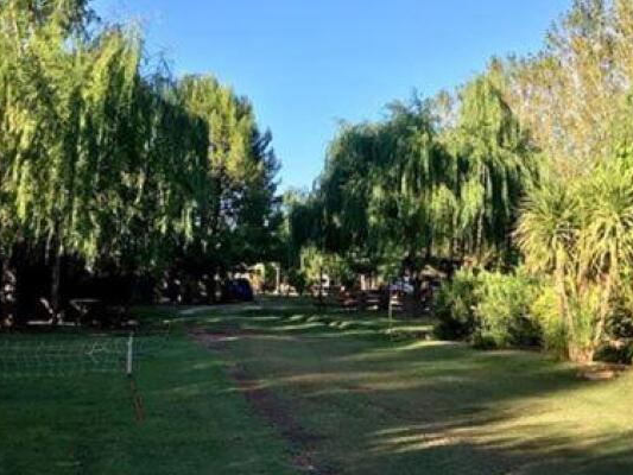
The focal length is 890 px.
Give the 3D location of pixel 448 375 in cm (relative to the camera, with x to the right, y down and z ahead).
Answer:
(209, 219, 1401)

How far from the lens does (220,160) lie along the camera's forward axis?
4862 cm

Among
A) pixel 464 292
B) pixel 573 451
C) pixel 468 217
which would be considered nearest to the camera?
pixel 573 451

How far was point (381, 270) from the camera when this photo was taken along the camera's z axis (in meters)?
29.1

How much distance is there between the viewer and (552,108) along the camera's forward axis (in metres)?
37.5

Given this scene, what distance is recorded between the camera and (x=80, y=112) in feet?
67.5

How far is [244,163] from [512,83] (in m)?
15.8

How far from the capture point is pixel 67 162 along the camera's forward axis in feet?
66.9

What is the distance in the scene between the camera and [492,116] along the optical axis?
2830cm

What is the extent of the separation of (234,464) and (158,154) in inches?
637

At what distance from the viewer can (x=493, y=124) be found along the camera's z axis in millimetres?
28193

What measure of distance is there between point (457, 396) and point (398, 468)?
481cm

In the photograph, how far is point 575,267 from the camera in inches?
619

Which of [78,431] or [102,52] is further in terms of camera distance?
[102,52]

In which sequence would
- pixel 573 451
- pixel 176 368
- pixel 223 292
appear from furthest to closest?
pixel 223 292 > pixel 176 368 > pixel 573 451

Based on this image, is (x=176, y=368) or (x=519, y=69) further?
(x=519, y=69)

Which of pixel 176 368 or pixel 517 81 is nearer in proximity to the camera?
pixel 176 368

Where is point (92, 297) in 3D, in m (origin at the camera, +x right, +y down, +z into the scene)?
(-7.03, 1.88, 27.78)

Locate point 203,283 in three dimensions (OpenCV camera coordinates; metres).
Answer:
(-6.22, 2.52, 48.84)

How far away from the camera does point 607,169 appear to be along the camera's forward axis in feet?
53.1

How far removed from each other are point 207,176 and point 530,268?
10443mm

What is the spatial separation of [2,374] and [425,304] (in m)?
21.6

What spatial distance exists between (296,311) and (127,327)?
12.8m
